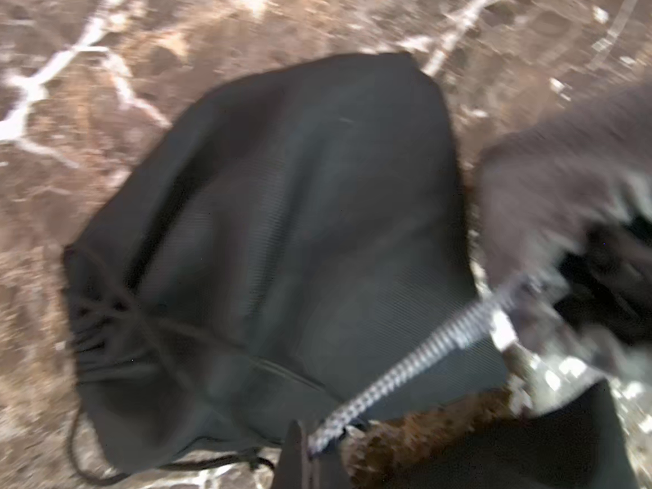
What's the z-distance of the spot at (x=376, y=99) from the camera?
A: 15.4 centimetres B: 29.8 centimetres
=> A: 15.4 centimetres
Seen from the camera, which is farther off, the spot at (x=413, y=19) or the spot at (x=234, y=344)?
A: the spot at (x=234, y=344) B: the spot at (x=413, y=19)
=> B: the spot at (x=413, y=19)
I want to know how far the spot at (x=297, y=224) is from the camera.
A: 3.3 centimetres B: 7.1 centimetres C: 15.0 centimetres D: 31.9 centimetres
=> C: 15.0 centimetres
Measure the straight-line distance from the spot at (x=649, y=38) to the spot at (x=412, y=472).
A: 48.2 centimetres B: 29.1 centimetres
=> B: 29.1 centimetres
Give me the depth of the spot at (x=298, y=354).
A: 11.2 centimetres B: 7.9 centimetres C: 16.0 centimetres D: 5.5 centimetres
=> C: 16.0 centimetres
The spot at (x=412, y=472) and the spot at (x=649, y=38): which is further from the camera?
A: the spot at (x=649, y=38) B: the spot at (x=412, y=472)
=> A: the spot at (x=649, y=38)
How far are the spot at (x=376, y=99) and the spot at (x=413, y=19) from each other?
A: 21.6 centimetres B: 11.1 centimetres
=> B: 11.1 centimetres
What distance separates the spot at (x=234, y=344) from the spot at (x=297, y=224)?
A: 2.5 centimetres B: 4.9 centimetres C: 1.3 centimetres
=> B: 4.9 centimetres
